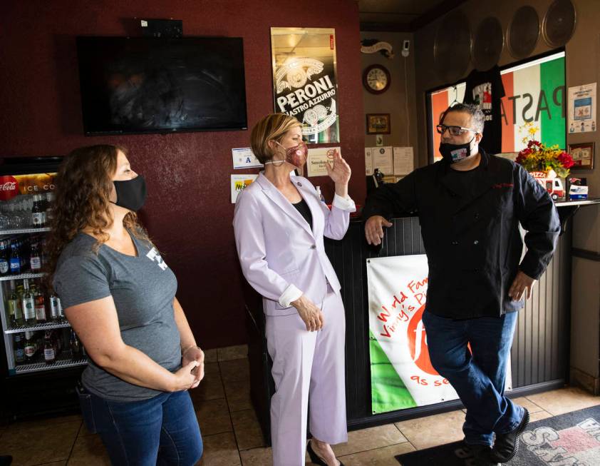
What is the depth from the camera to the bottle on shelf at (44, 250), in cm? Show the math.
Edges: (43, 236), (44, 267)
Actual size parallel to the image plane ≈ 20.5 cm
Size in the image = sqrt((44 - 43)^2 + (267 - 236)^2) = 31 px
Focal length ≈ 470 px
Depth = focal length * actual size / size in the image = 470 * 20.5 / 31 = 310.8 cm
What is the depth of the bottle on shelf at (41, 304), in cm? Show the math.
Edges: (37, 286), (41, 322)
Actual size parallel to the image plane ≈ 24.5 cm
Size in the image = sqrt((41 - 37)^2 + (322 - 286)^2) = 36 px
Depth = focal length * actual size / size in the image = 470 * 24.5 / 36 = 319.9 cm
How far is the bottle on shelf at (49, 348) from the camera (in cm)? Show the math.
Edges: (49, 330), (49, 363)
Actual size parallel to the image plane ≈ 21.8 cm
Size in the image = 363 - 330 = 33 px
Depth = focal length * actual size / size in the image = 470 * 21.8 / 33 = 310.5 cm
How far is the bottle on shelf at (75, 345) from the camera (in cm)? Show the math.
Edges: (71, 328), (80, 359)
Actual size parallel to the image plane ≈ 22.3 cm
Size in the image = sqrt((80 - 71)^2 + (359 - 328)^2) = 32 px
Depth = focal length * actual size / size in the image = 470 * 22.3 / 32 = 327.5 cm
